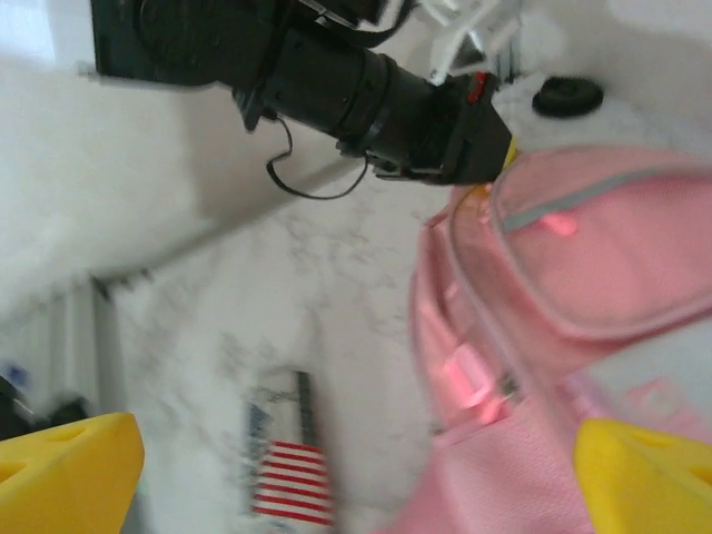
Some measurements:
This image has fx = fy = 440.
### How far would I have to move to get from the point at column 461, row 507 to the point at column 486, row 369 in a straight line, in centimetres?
About 8.5 cm

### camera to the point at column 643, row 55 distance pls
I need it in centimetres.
About 52.3 cm

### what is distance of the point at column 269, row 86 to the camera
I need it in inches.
About 9.0 in

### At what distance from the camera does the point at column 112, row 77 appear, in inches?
About 7.5 in

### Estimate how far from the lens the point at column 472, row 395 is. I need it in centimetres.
About 27.2 cm

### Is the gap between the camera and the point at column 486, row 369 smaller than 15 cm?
No

